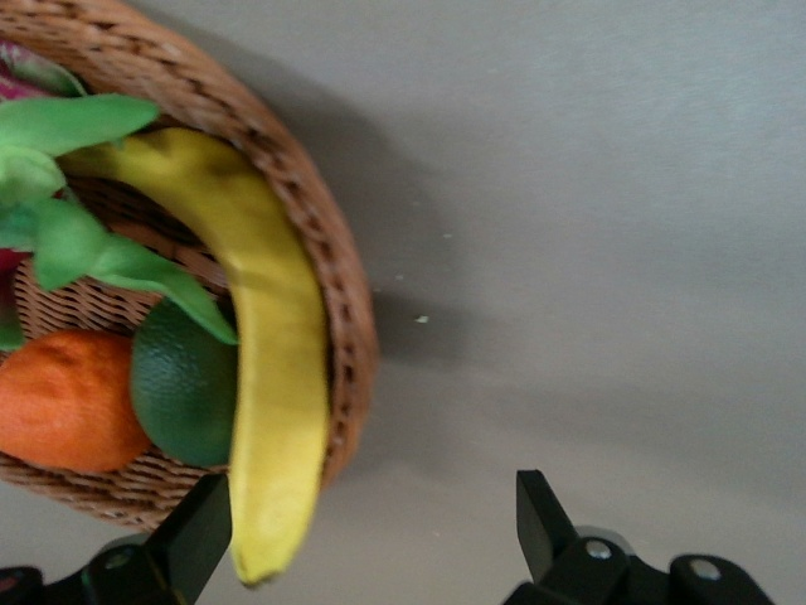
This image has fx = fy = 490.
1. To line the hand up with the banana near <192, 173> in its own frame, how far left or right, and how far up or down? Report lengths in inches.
Aligning the claw with the banana near <192, 173> in the end effector's frame takes 2.8in to the left and 4.2in up.
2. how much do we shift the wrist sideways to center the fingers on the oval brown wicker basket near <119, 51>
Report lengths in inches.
3.5in to the left to line up with the oval brown wicker basket near <119, 51>.
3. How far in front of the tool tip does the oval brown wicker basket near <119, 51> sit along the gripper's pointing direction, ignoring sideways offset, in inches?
0.8in.
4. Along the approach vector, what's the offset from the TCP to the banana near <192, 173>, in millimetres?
37mm.
